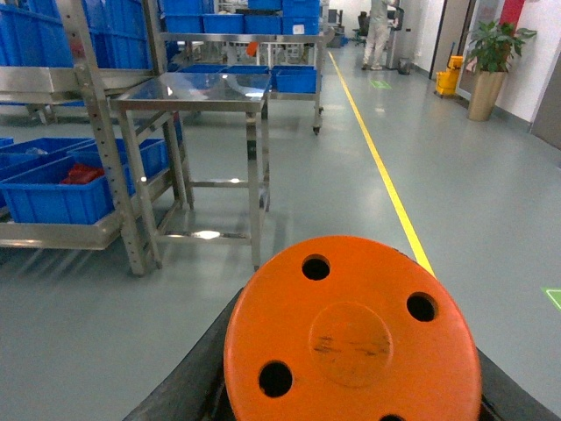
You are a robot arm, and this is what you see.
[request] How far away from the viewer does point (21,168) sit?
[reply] About 157.7 cm from the camera.
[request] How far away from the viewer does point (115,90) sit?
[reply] About 136.8 cm from the camera.
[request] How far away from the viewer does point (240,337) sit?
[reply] About 6.7 cm from the camera.
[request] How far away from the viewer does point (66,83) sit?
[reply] About 109.7 cm from the camera.
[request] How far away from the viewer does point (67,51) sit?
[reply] About 122.7 cm from the camera.
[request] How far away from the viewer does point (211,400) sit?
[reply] About 6.7 cm from the camera.
